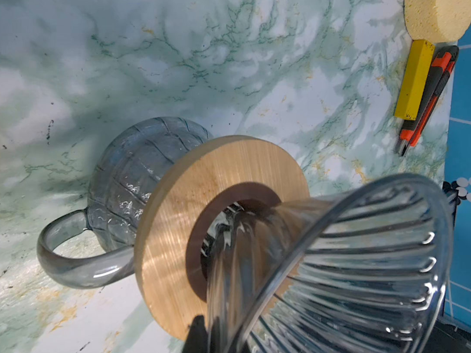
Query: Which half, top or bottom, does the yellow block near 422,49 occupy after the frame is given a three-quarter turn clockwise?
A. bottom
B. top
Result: B. top
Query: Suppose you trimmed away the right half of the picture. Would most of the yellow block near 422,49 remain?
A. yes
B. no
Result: B. no
